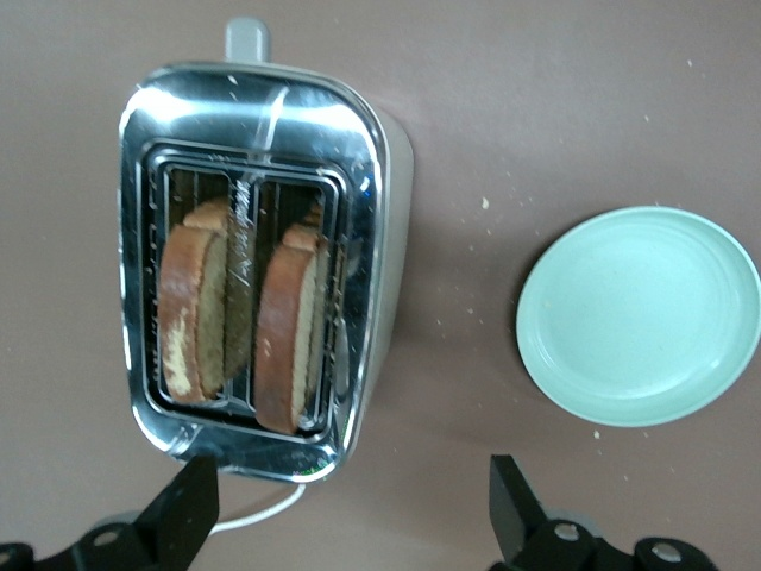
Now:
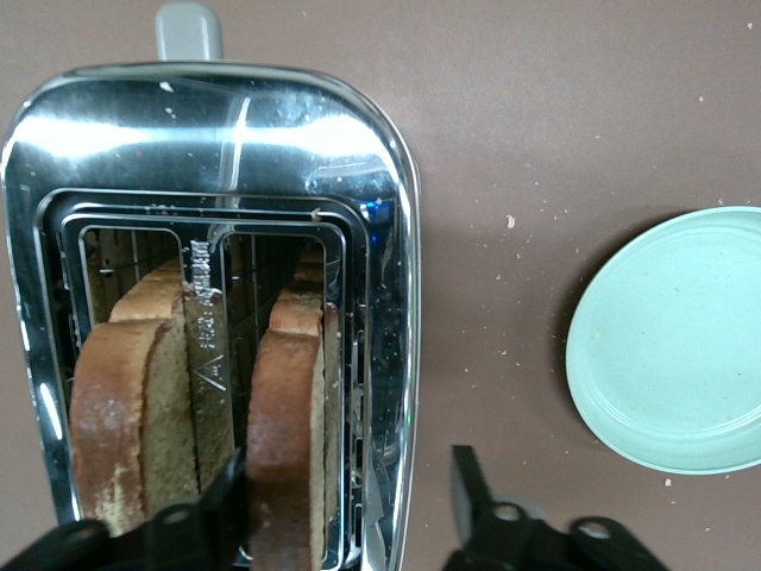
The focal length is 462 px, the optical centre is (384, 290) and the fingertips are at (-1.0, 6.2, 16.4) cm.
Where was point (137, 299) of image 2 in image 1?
[200, 215]
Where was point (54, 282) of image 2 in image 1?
[145, 202]
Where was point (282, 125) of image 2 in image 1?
[303, 111]
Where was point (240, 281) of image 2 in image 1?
[266, 216]
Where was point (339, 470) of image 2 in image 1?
[320, 355]
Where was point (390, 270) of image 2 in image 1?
[365, 214]
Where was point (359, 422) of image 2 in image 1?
[336, 317]
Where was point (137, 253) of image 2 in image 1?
[197, 191]
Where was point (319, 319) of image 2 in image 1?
[315, 242]
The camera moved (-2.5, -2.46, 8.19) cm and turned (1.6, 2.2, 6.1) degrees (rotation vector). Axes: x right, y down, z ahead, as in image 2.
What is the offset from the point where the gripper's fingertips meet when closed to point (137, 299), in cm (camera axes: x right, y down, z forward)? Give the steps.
Match in image 1: (200, 215)
Lens distortion: small
Without the rotation = (200, 215) rotated by (-1.6, -2.2, -6.1) degrees = (173, 248)
Disparity in y = 248 − 299 = -51 px
Pixels from centre = 248 − 290 = -42 px
Depth = (focal length × move down − pixels from centre × move ahead) ÷ disparity = (462 × (-2.46) − (-42) × 8.19) ÷ (-51) = (-1136.52 − (-343.98)) ÷ (-51) = -792.54 ÷ (-51) = 15.5 cm
Right of the camera = (x − centre x) × depth ÷ focal length = (137 − 384) × 15.5 ÷ 462 = -8.3 cm
Down from the camera = (y − centre y) × depth ÷ focal length = (299 − 290) × 15.5 ÷ 462 = 0.3 cm
From the fingertips = (right, down, depth) − fingertips = (-8.3, 0.3, 15.5) − (-1.0, 6.2, 16.4) = (-7.3, -5.9, -0.9) cm
Between the fingers? no
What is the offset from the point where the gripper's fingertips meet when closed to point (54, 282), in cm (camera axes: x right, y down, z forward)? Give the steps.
Match in image 1: (145, 202)
Lens distortion: small
Without the rotation = (145, 202) rotated by (-1.6, -2.2, -6.1) degrees = (116, 241)
Disparity in x = 116 − 54 = 62 px
Pixels from centre = 116 − 384 = -268 px
Depth = (focal length × move right − pixels from centre × move ahead) ÷ disparity = (462 × (-2.5) − (-268) × 8.19) ÷ 62 = (-1155 − (-2194.92)) ÷ 62 = 1039.92 ÷ 62 = 16.8 cm
Right of the camera = (x − centre x) × depth ÷ focal length = (54 − 384) × 16.8 ÷ 462 = -12.0 cm
Down from the camera = (y − centre y) × depth ÷ focal length = (282 − 290) × 16.8 ÷ 462 = -0.3 cm
From the fingertips = (right, down, depth) − fingertips = (-12.0, -0.3, 16.8) − (-1.0, 6.2, 16.4) = (-11.0, -6.5, 0.4) cm
Between the fingers? no
